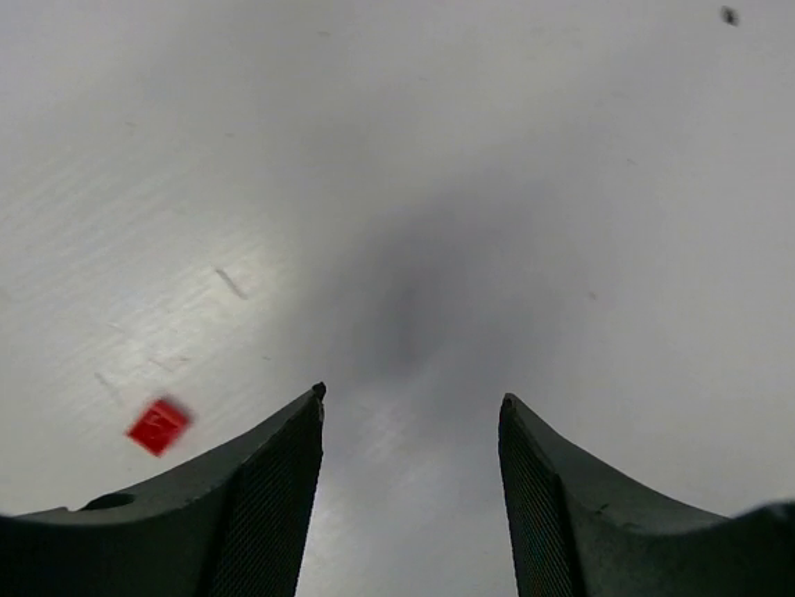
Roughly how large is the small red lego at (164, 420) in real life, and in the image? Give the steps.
True size ≈ 2.2 cm
Opposite edges: (142, 446), (177, 406)
Size in the image = √((177 - 142)² + (446 - 406)²) = 53 px
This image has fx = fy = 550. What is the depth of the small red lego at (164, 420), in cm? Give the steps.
Distance = focal length · true size / size in the image = 550 · 2.2 / 53 = 22.8 cm
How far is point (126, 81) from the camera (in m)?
0.20
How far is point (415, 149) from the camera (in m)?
0.23
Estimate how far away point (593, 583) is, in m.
0.06
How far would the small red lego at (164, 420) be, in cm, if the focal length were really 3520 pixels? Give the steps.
Distance = focal length · true size / size in the image = 3520 · 2.2 / 53 = 146.1 cm
